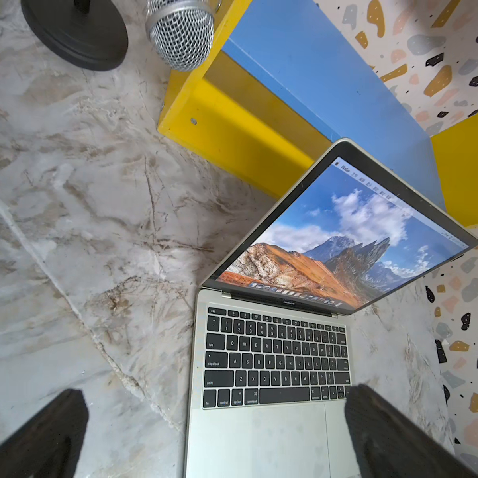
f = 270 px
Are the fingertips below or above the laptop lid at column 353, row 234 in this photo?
below
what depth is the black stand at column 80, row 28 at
29.8 centimetres
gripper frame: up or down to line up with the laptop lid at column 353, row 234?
down
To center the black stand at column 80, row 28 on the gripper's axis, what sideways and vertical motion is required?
left: 15.2 centimetres / up: 15.8 centimetres
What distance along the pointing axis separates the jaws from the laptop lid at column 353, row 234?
19.1 centimetres
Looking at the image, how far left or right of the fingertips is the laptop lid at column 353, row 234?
right: 14.1 centimetres
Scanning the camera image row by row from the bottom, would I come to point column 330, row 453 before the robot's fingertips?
yes
